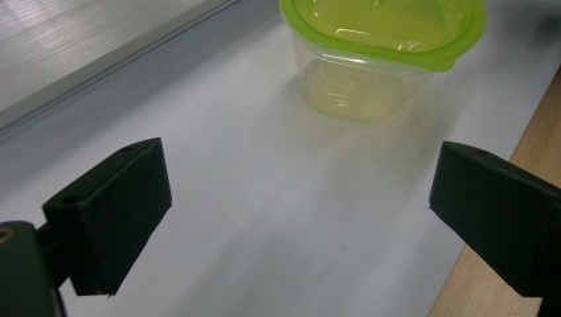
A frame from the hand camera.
Between the tub at <380, 50> and the spot at <60, 252>, the one more in the foreground is the spot at <60, 252>.
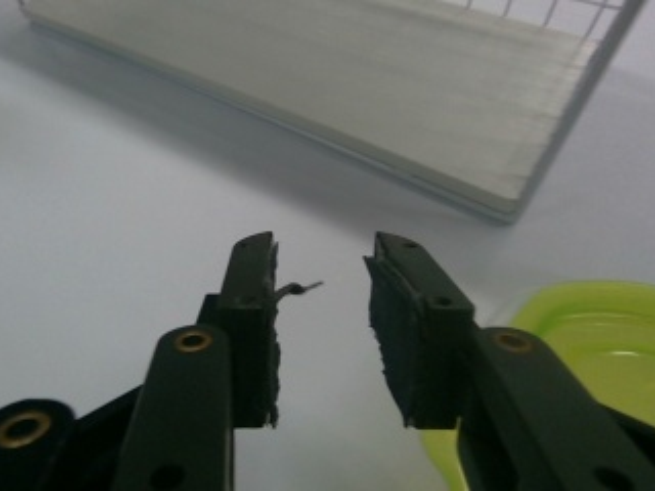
Between the spot at <260, 154> and the spot at <490, 459>, the one more in the foreground is the spot at <490, 459>.
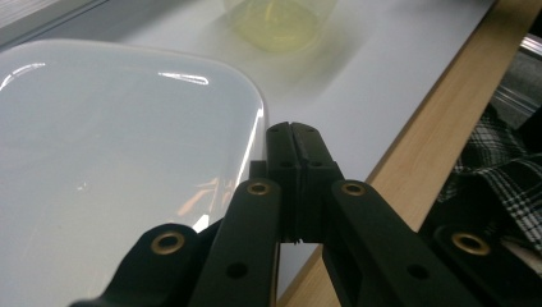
Between the spot at <382, 101> and the spot at <37, 188>, the one more in the foreground is the spot at <37, 188>.
